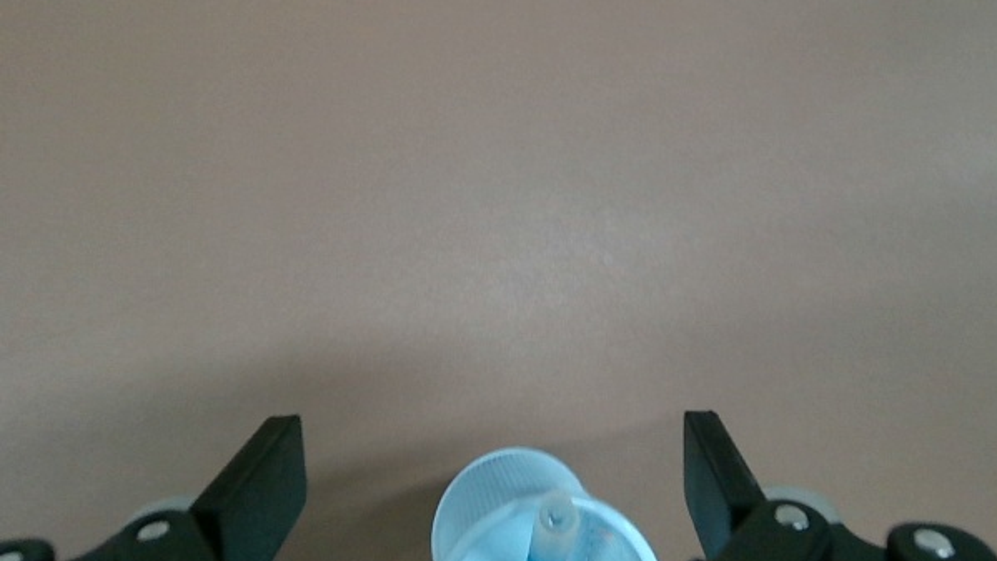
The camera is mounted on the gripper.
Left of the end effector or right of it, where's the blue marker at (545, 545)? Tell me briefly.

right

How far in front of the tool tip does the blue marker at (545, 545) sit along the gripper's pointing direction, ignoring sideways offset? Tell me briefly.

Close to 6.2cm.

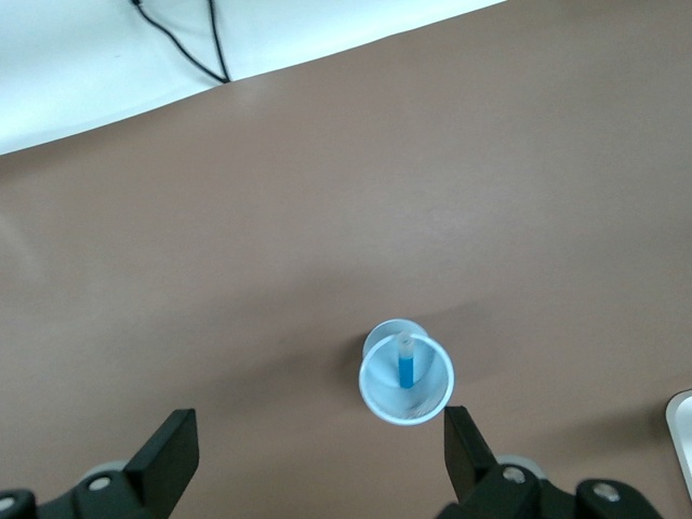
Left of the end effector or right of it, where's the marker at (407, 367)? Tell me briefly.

right

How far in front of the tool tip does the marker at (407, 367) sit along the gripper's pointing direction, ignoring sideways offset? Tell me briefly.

Close to 26.2cm.

